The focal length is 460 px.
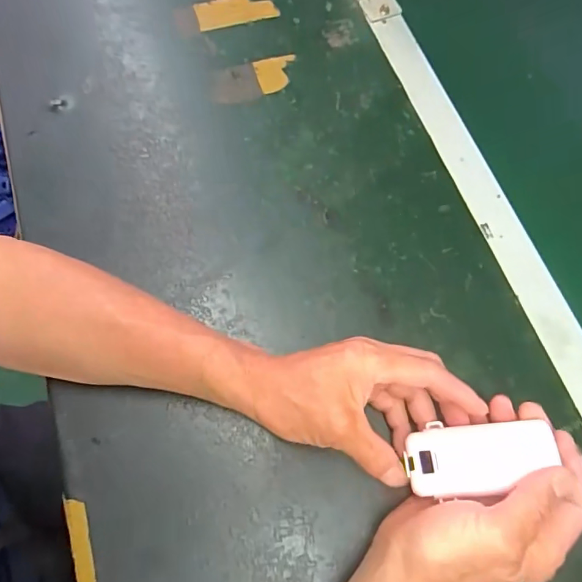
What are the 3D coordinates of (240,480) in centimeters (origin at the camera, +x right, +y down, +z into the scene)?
(-3.8, 14.2, 34.2)

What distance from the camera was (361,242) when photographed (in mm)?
414

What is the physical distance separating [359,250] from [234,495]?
0.227m

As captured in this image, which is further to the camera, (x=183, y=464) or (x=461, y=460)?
(x=183, y=464)

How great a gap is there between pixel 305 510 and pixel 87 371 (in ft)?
0.618

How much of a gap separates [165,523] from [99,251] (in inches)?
8.91

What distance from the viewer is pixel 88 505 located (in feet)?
1.086

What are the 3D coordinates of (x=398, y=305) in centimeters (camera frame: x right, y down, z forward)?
(9.3, 1.2, 39.3)

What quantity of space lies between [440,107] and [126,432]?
42.2cm

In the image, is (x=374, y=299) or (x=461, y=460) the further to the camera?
(x=374, y=299)

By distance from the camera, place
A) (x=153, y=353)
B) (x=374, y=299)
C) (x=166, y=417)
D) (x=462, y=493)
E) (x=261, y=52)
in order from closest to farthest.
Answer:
(x=462, y=493) < (x=153, y=353) < (x=166, y=417) < (x=374, y=299) < (x=261, y=52)

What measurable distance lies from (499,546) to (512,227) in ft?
0.922

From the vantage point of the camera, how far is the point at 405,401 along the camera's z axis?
0.336 meters

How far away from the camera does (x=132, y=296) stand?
0.337 meters

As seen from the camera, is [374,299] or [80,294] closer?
[80,294]

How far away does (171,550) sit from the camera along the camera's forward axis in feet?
1.063

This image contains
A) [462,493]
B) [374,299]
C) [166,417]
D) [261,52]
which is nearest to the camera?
[462,493]

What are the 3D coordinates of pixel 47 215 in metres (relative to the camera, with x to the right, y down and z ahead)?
(-0.219, -0.068, 0.409)

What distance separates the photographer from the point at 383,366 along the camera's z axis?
292mm

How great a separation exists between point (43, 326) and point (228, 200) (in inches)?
7.65

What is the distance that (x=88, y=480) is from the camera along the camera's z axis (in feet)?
1.113

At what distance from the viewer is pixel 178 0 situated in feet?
1.662

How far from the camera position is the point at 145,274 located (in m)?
0.393
